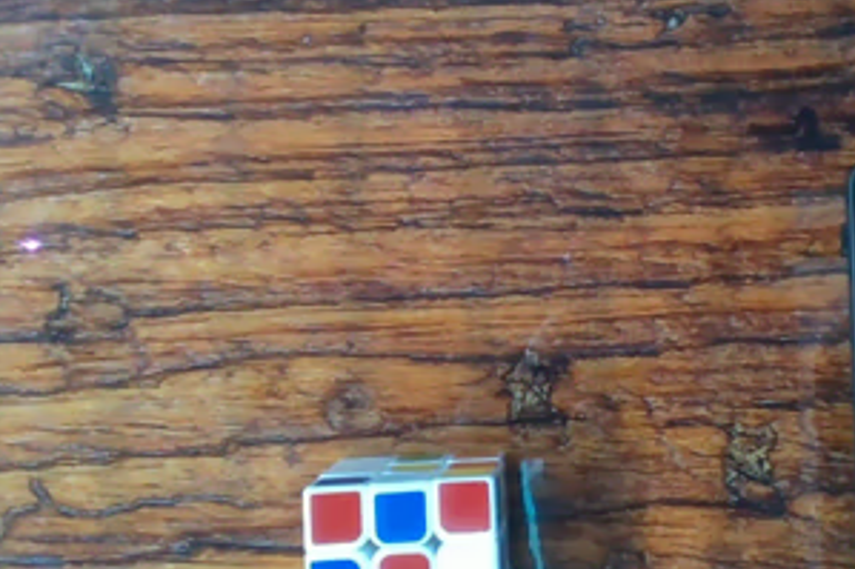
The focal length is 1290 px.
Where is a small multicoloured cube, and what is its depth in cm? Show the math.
Location: (404, 513)
Endpoints: (307, 553), (504, 553)
Apparent size = 504 - 307 = 197 px
Actual size ≈ 5.6 cm
Depth = focal length × actual size / apparent size = 1290 × 5.6 / 197 = 36.7 cm
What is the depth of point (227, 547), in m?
0.43
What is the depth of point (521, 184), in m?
0.43
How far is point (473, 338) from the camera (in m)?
0.43
